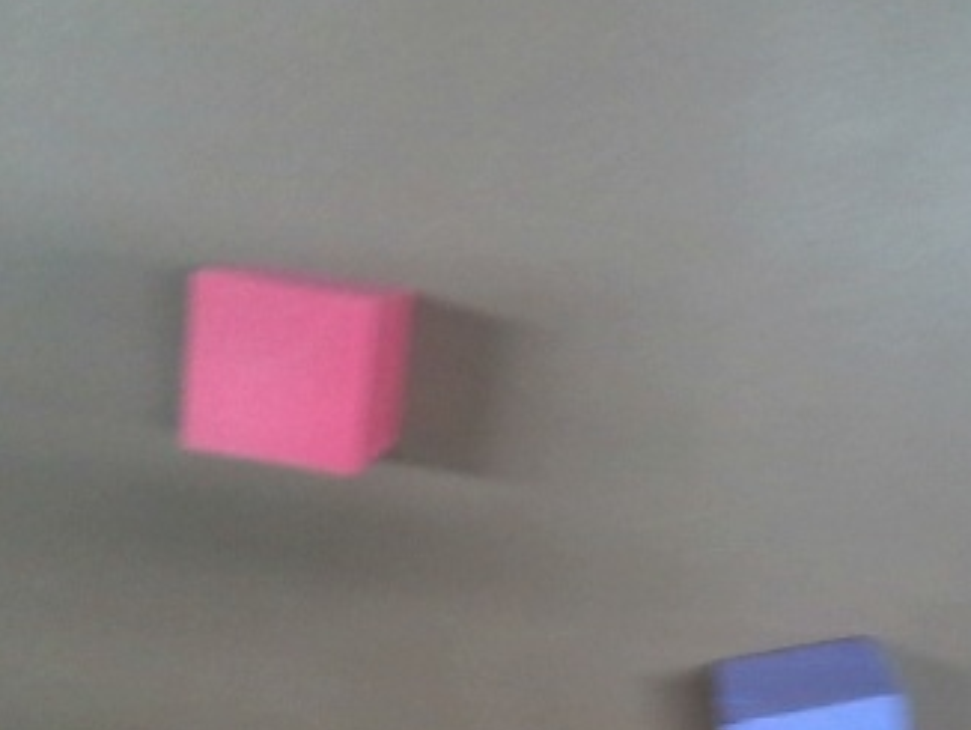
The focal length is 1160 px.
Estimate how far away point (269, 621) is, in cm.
46.0
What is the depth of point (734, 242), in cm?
41.2
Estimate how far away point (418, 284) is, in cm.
42.2
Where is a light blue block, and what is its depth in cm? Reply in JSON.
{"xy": [811, 719], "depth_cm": 39.9}
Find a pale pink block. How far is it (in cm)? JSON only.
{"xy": [296, 356], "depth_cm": 37.2}
